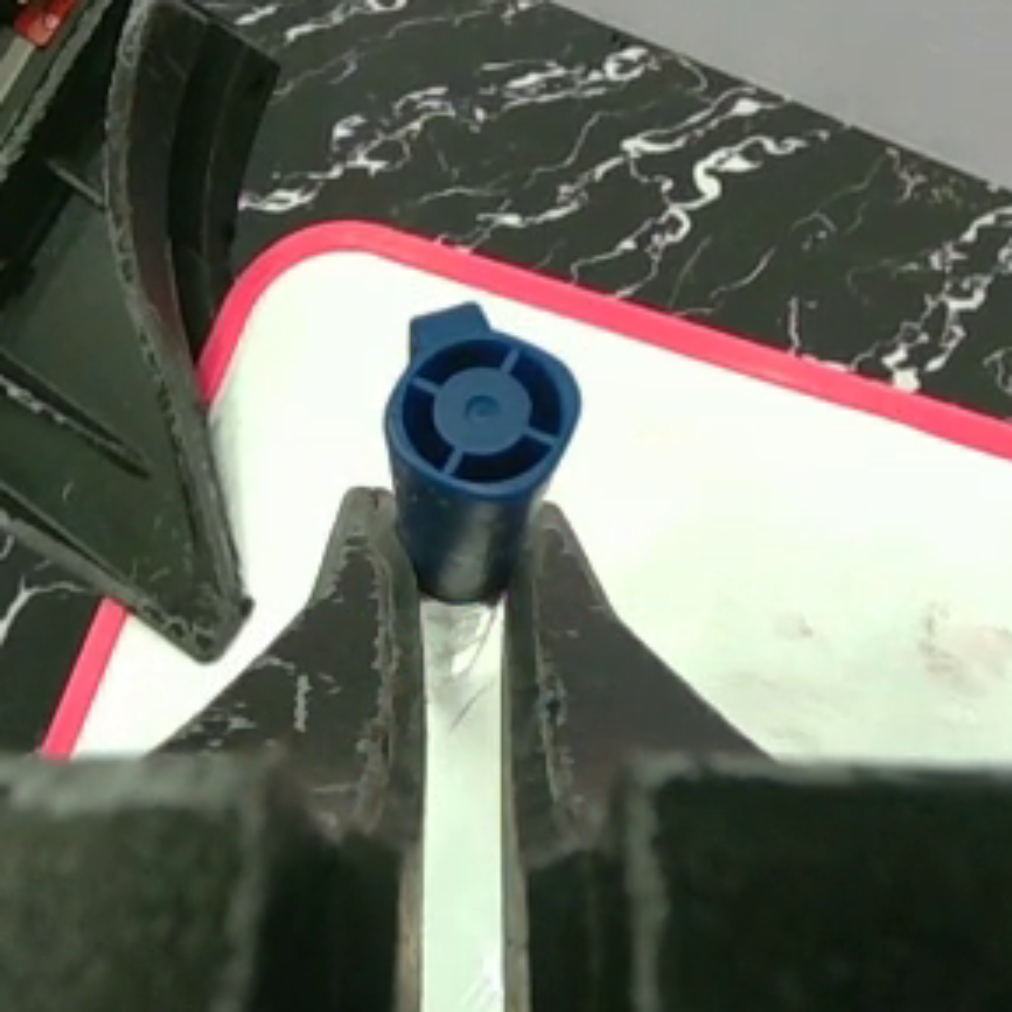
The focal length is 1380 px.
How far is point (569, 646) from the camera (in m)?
0.102
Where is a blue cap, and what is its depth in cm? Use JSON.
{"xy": [481, 418], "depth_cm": 9.0}
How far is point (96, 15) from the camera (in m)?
0.241
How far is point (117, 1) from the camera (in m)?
0.241
